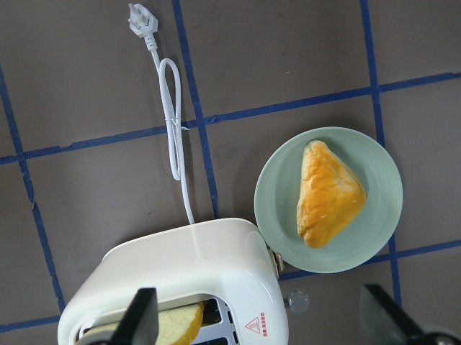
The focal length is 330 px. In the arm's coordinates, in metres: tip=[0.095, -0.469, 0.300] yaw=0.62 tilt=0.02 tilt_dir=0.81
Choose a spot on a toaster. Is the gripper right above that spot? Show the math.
Toaster: pixel (187, 281)
Where the gripper would land: (237, 194)
Offset right in the image ≈ -0.053 m
Offset up in the image ≈ -0.057 m
Image right, in the arm's axes = (cos(yaw), sin(yaw)) = (cos(0.62), sin(0.62)) = (0.814, 0.581)
Image up, in the arm's axes = (-sin(yaw), cos(yaw)) = (-0.581, 0.814)
Move = offset right × image right + offset up × image up = -0.053 × (0.814, 0.581) + (-0.057) × (-0.581, 0.814) = (-0.010, -0.077) m
New position = tip + move = (0.095, -0.469) + (-0.010, -0.077) = (0.085, -0.546) m
Length of the move = √((-0.010)² + (-0.077)²) = 0.078 m
Lined up (within 0.02 m)? 0.078 ≥ 0.02, so no
